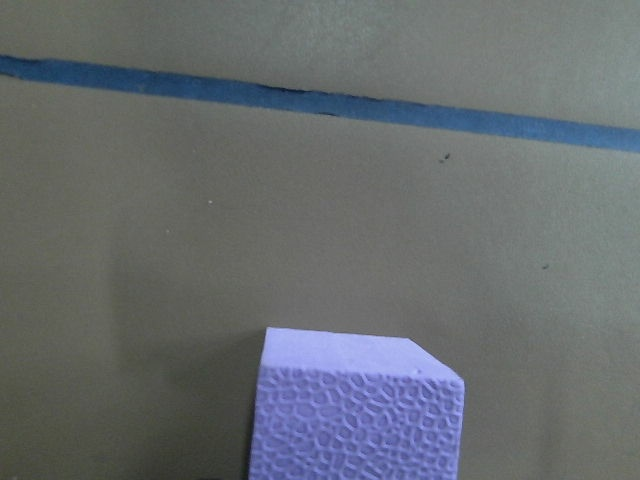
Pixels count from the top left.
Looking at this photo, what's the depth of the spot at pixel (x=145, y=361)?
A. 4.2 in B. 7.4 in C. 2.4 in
B

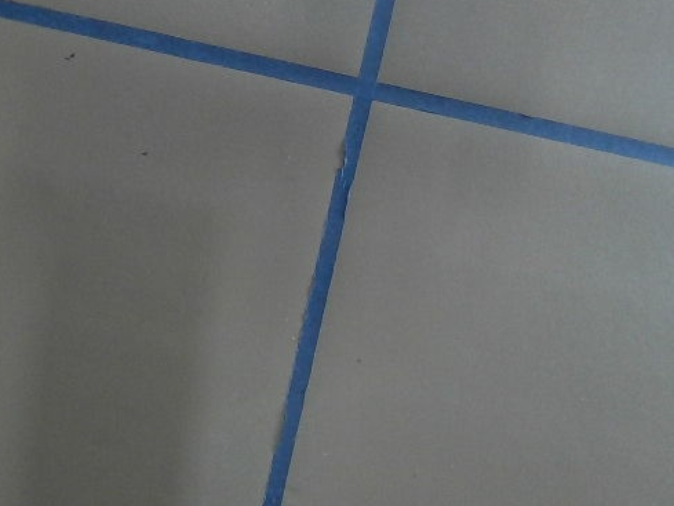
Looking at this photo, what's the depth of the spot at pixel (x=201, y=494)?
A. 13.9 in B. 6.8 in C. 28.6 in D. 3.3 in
A

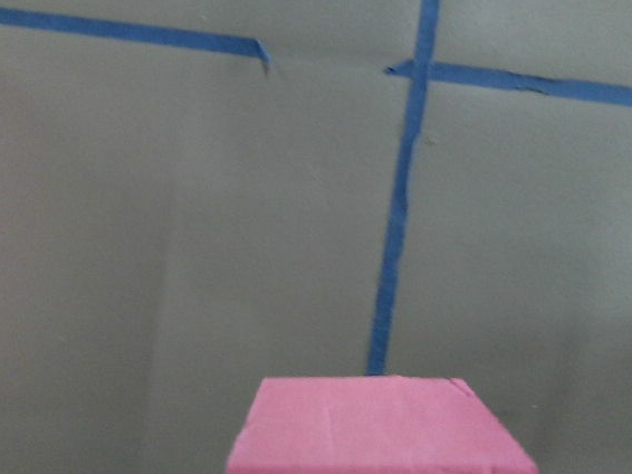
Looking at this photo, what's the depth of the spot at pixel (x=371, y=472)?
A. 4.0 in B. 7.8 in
A

